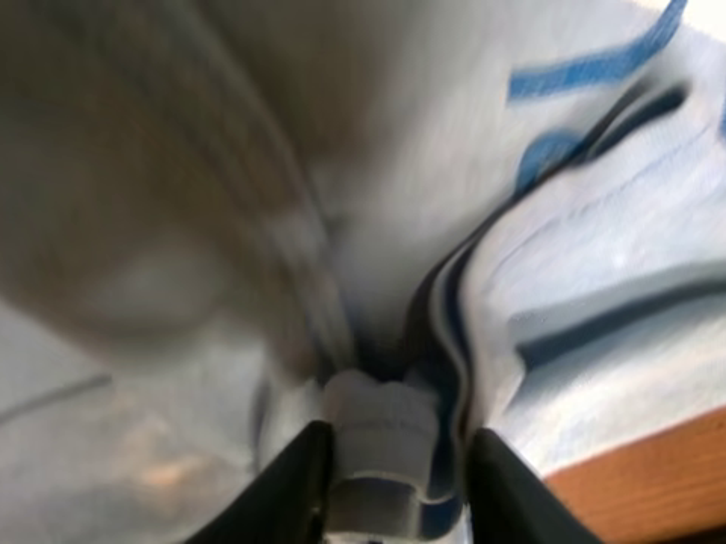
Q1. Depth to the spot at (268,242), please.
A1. 0.092m.

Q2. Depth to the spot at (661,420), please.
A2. 0.126m.

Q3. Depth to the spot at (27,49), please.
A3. 0.071m.

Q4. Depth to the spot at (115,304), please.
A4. 0.095m.

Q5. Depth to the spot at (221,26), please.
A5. 0.073m.

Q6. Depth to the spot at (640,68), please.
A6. 0.082m.

